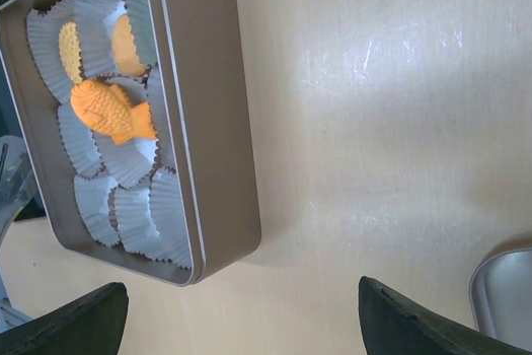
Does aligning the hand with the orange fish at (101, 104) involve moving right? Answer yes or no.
No
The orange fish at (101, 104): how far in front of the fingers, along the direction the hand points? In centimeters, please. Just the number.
16.1
